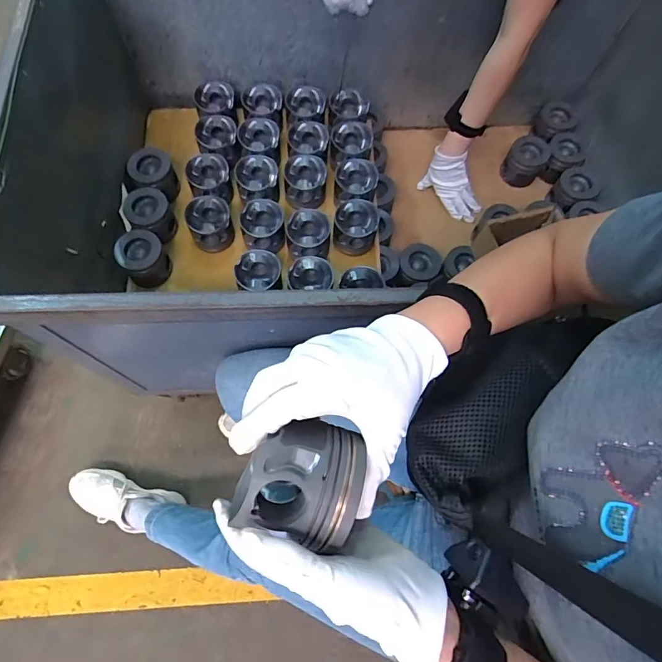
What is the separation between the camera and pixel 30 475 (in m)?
0.972

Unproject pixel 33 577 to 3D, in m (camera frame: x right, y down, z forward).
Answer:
(-0.677, 0.562, 0.895)

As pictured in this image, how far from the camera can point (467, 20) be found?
2.910ft

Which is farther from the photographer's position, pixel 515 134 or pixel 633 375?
pixel 515 134

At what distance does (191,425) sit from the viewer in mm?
1012

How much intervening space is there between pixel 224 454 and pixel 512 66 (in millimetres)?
1001

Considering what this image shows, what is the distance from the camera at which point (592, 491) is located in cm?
26.1

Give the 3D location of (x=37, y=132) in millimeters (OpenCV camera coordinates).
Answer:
(-619, -414, 876)

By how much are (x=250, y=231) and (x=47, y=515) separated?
821mm

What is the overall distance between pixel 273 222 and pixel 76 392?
0.684m

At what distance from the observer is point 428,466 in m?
0.330

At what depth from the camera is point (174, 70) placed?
94.0 centimetres

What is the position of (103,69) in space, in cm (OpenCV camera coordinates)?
(-48.0, -54.5, 88.6)

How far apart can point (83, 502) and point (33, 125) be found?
0.808 m

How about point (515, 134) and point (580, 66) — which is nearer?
point (580, 66)

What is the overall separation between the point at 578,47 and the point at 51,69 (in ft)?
3.624

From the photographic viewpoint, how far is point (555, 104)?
3.534 feet

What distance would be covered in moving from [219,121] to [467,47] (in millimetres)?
544

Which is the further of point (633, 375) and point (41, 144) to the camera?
point (41, 144)

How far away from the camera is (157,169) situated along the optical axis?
2.868 feet

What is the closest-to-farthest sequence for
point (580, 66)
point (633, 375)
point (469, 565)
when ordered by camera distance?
point (633, 375)
point (469, 565)
point (580, 66)

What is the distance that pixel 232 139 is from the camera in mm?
927

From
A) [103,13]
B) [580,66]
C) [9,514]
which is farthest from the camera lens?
[580,66]
